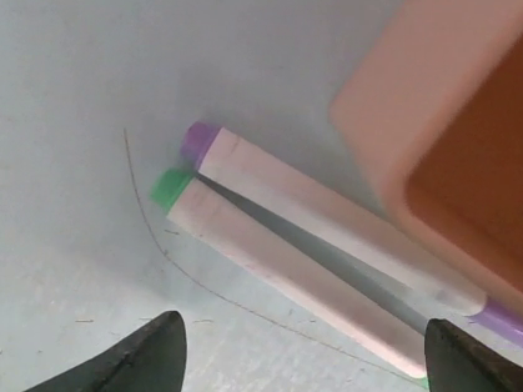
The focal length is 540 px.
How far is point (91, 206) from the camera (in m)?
0.145
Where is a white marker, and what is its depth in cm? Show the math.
Position in the image: (200, 209)
Edges: (281, 293), (307, 256)
Apparent span = √((307 - 281)² + (293 - 256)²) = 45 px
Actual span ≈ 1.2 cm
Distance = focal length · actual span / apparent span = 540 · 1.2 / 45 = 14.4 cm
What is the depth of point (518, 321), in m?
0.153
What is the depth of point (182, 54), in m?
0.132
